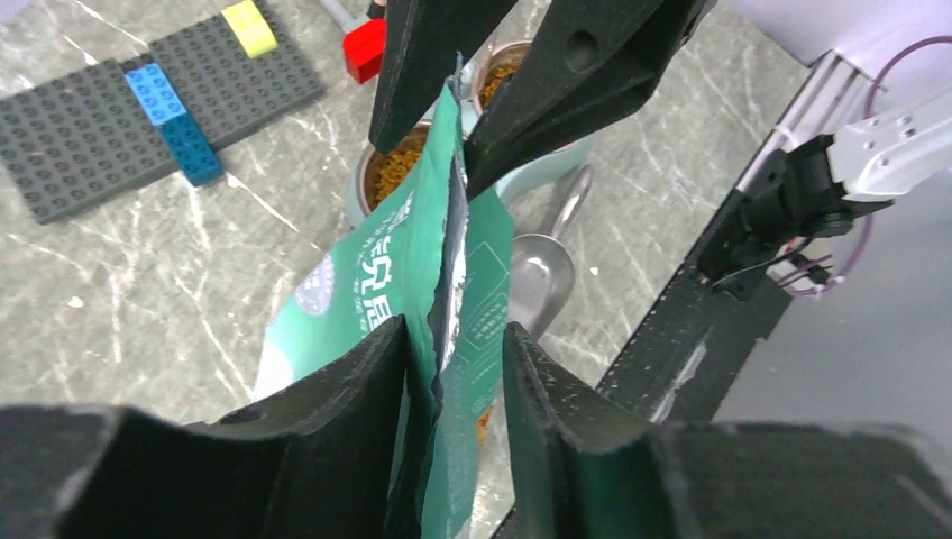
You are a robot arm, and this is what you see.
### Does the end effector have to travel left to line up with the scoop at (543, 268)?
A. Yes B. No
B.

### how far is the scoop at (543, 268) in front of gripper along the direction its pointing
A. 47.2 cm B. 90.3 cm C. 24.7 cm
C.

